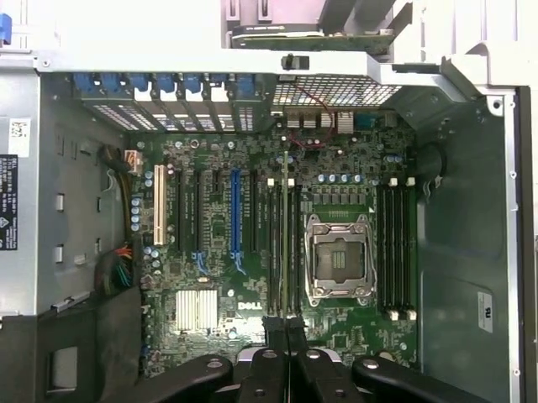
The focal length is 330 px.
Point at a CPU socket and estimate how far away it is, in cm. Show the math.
Pixel: (340, 270)
Endpoints: (340, 223), (340, 297)
Size in pixels = 297 − 223 = 74 px
Physical size ≈ 8.2 cm
Depth = focal length × physical size / size in pixels = 330 × 8.2 / 74 = 36.6 cm
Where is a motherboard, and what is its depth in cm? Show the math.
Pixel: (258, 226)
Endpoints: (143, 249), (416, 238)
Size in pixels = √((416 − 143)² + (249 − 238)²) = 273 px
Physical size ≈ 30.4 cm
Depth = focal length × physical size / size in pixels = 330 × 30.4 / 273 = 36.7 cm
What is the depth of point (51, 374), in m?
0.230
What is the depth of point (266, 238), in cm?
37.0
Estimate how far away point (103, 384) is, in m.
0.260
